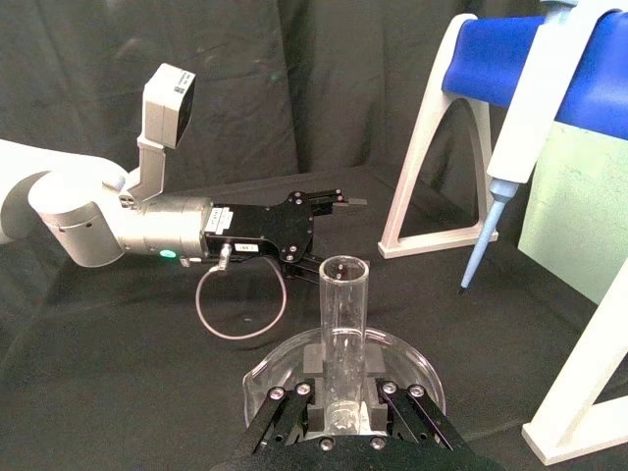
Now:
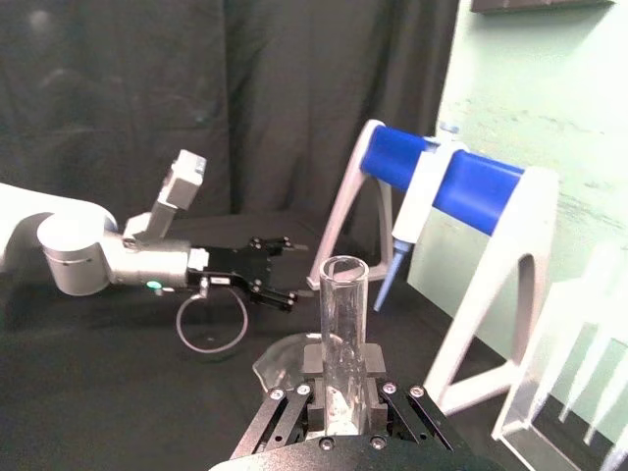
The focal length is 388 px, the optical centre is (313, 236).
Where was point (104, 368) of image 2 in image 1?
[125, 351]
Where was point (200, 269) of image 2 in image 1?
[220, 233]
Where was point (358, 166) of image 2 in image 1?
[440, 86]
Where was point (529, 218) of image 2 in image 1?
out of view
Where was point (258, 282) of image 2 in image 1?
[293, 248]
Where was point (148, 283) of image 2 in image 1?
[161, 251]
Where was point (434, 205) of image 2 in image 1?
[558, 119]
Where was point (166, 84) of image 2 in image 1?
[210, 25]
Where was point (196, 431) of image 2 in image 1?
[209, 442]
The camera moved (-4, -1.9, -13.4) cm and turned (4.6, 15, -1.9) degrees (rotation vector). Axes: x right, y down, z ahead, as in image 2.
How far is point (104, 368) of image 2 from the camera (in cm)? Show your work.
In image 1: (125, 351)
Lens distortion: small
Corrected for the turn = (125, 351) rotated by (-4.6, -15, 1.9) degrees = (-37, 403)
Shift in x = -37 − 104 = -141 px
Pixels from centre = -37 − 313 = -350 px
Depth = (focal length × move right − pixels from centre × move ahead) / shift = (388 × (-4) − (-350) × (-13.4)) / (-141) = (-1552 − 4690) / (-141) = -6242 / (-141) = 44.3 cm
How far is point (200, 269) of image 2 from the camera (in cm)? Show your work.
In image 1: (220, 233)
Lens distortion: small
Corrected for the turn = (220, 233) rotated by (-4.6, -15, 1.9) degrees = (102, 260)
Shift in x = 102 − 200 = -98 px
Pixels from centre = 102 − 313 = -211 px
Depth = (focal length × move right − pixels from centre × move ahead) / shift = (388 × (-4) − (-211) × (-13.4)) / (-98) = (-1552 − 2827.4) / (-98) = -4379.4 / (-98) = 44.7 cm
